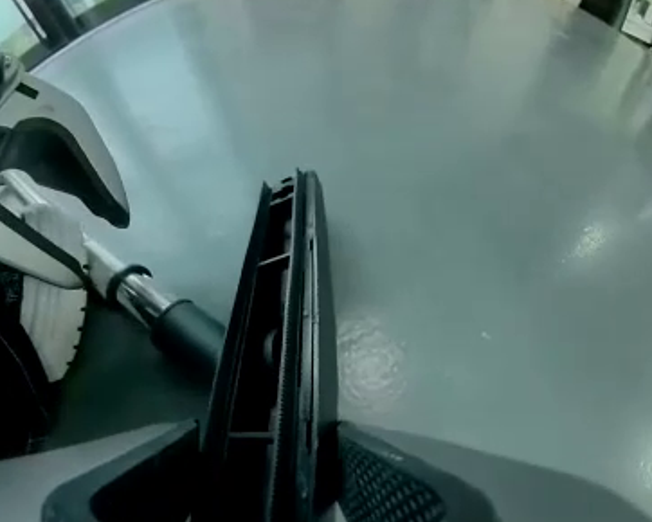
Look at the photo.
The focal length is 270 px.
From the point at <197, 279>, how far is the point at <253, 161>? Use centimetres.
~14.3 centimetres
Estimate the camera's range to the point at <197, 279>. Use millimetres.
The camera is 205 millimetres from the point at <197, 279>.
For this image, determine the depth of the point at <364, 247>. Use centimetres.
It's 21.8 centimetres away.
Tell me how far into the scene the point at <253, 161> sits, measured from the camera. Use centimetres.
It's about 27.4 centimetres away.
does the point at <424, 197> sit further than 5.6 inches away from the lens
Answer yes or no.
Yes
